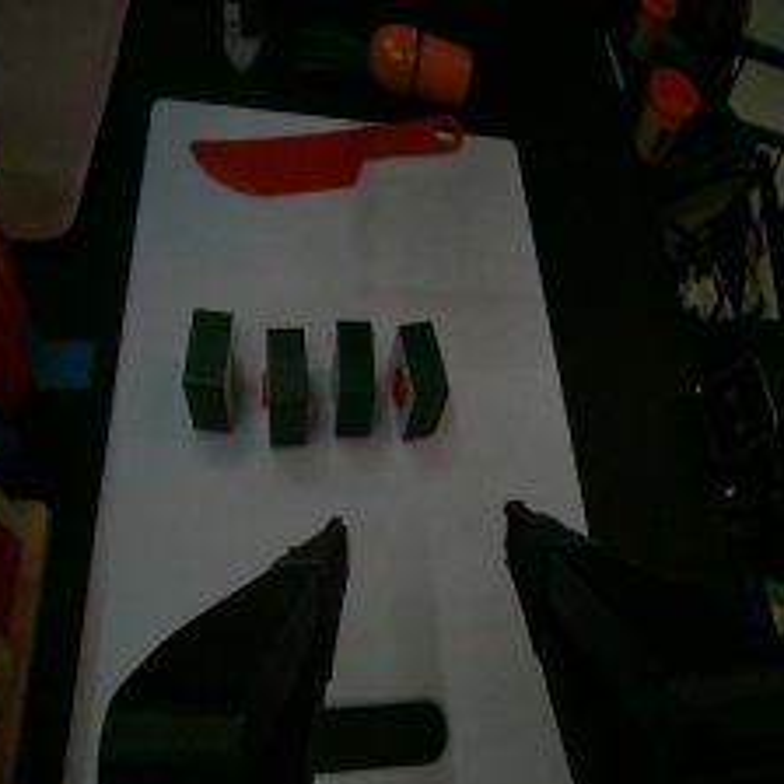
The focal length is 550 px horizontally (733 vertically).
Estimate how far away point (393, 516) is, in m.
0.296
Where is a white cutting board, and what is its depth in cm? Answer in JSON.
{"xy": [516, 435], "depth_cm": 32.8}
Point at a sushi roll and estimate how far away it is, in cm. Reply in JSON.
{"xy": [288, 390], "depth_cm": 26.9}
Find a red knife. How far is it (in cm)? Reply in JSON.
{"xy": [334, 155], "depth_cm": 36.9}
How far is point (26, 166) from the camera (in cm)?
32.1
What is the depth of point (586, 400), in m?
0.346
